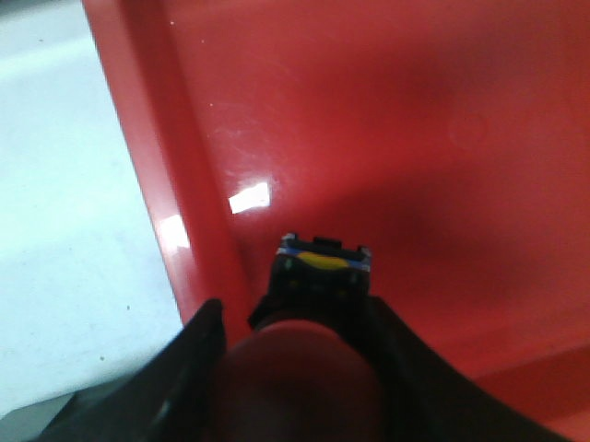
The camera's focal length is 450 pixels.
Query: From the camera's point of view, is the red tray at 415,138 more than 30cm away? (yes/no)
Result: no
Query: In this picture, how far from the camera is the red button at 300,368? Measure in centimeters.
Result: 9.0cm
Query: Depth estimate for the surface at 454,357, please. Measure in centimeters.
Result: 21.0cm
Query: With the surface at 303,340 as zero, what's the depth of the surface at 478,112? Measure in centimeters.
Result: 10.6cm
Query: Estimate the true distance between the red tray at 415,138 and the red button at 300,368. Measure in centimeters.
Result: 14.0cm
